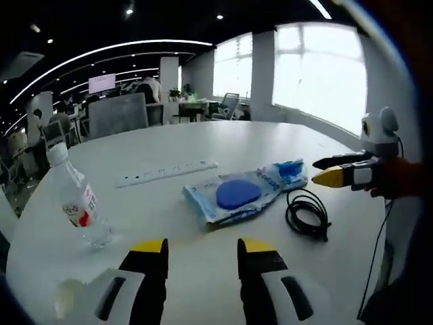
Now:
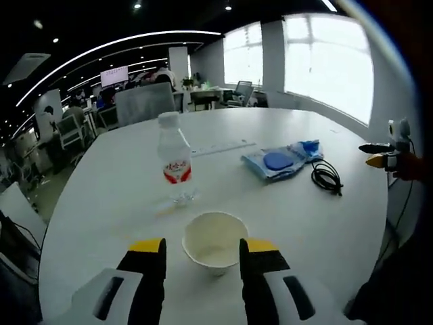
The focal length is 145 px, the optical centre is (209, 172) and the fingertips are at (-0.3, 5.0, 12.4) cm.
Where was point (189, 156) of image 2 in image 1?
[85, 197]
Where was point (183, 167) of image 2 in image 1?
[77, 212]
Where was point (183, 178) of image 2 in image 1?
[81, 223]
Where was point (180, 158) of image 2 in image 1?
[72, 201]
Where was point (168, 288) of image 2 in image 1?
out of view
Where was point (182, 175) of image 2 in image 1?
[79, 219]
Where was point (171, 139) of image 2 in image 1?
[63, 179]
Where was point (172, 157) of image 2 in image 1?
[68, 199]
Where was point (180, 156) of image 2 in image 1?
[73, 198]
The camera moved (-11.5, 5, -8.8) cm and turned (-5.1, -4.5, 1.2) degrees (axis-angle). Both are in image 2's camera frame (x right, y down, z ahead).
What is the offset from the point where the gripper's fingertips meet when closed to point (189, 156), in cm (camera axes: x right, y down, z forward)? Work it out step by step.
Same point in image 1: (85, 197)
Lens distortion: too large to triangulate
Estimated depth ≈ 24.3 cm
Right of the camera = (x - centre x) · depth / focal length = (189 - 209) · 24.3 / 145 = -3.4 cm
Down from the camera = (y - centre y) · depth / focal length = (156 - 172) · 24.3 / 145 = -2.7 cm
Offset = (right, down, depth) - fingertips = (-3.4, -2.7, 24.3) - (-0.3, 5.0, 12.4) = (-3.1, -7.7, 11.9) cm
Between the fingers? no
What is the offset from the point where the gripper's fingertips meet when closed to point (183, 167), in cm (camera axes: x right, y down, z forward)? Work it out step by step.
Same point in image 1: (77, 212)
Lens distortion: too large to triangulate
Estimated depth ≈ 24.2 cm
Right of the camera = (x - centre x) · depth / focal length = (183 - 209) · 24.2 / 145 = -4.3 cm
Down from the camera = (y - centre y) · depth / focal length = (167 - 172) · 24.2 / 145 = -0.8 cm
Offset = (right, down, depth) - fingertips = (-4.3, -0.8, 24.2) - (-0.3, 5.0, 12.4) = (-4.0, -5.8, 11.8) cm
Between the fingers? no
